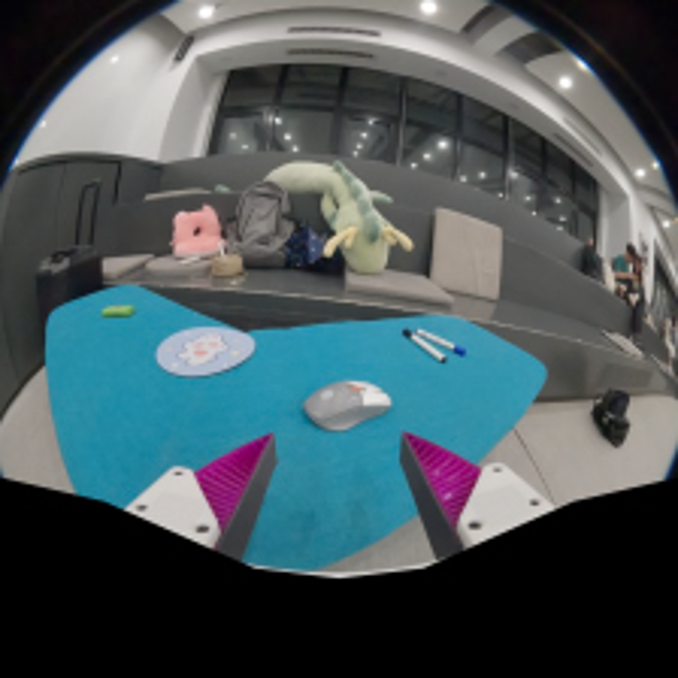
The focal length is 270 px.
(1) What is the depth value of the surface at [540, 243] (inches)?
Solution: About 75.8 inches
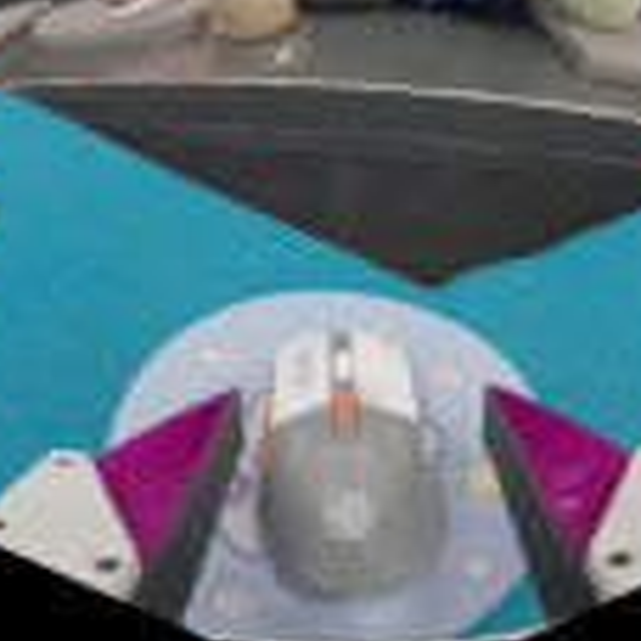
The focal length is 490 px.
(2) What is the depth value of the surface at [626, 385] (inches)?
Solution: About 9.0 inches
